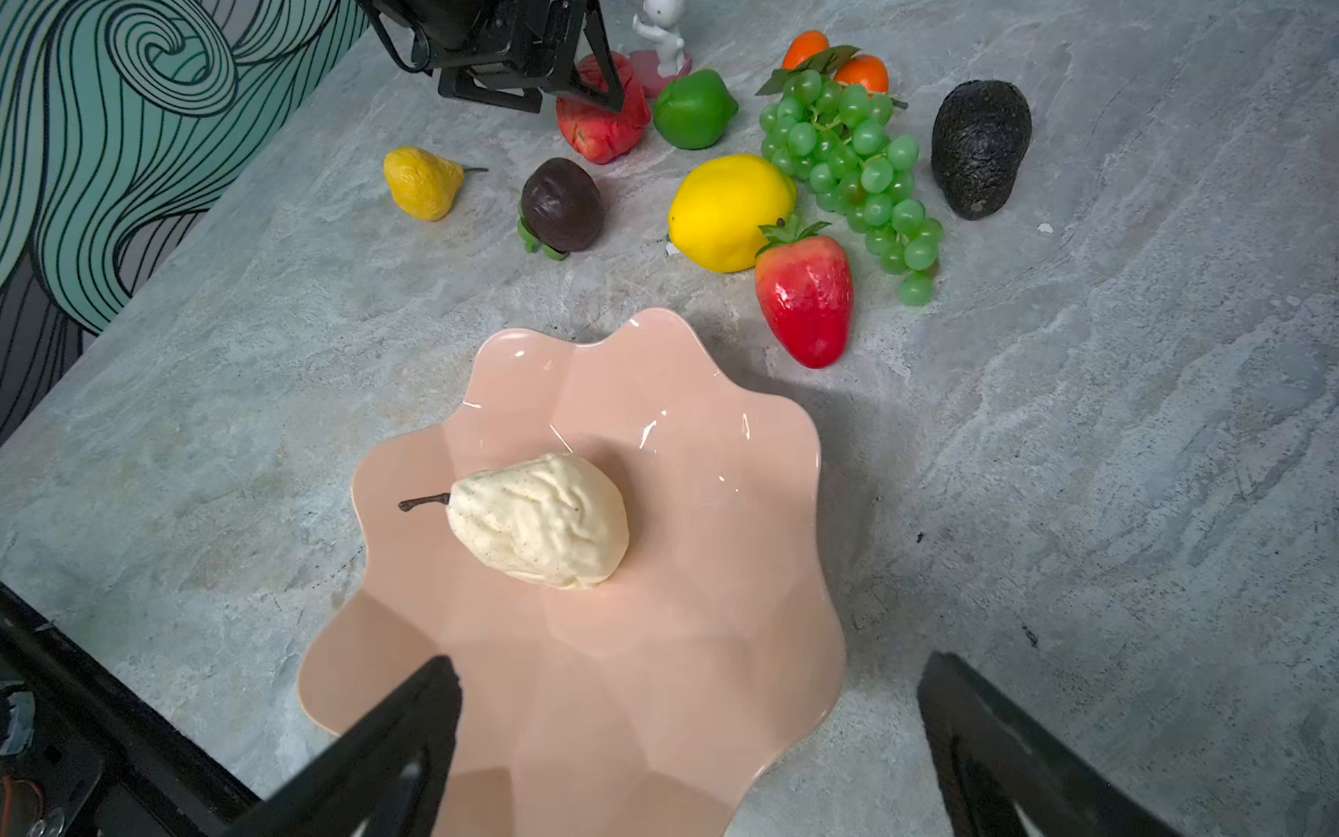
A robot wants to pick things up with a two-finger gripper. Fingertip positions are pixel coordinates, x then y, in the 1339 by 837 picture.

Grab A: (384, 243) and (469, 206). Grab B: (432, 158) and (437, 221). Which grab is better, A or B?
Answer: B

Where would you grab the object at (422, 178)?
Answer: [[384, 216], [471, 162]]

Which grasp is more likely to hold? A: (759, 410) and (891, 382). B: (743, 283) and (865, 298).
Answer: B

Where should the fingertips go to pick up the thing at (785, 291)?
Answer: [[742, 317], [864, 288]]

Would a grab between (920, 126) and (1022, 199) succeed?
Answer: Yes

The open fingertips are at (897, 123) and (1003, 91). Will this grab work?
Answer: No

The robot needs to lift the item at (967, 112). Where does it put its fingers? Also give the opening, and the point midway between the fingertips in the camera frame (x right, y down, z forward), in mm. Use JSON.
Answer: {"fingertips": [[919, 172], [1035, 141]], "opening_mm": 73, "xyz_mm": [188, -157, 309]}

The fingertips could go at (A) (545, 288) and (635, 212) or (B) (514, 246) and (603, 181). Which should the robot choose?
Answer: B

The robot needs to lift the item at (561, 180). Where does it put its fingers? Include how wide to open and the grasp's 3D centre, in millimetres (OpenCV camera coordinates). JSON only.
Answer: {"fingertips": [[527, 253], [598, 178]], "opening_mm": 81, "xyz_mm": [-96, -141, 360]}

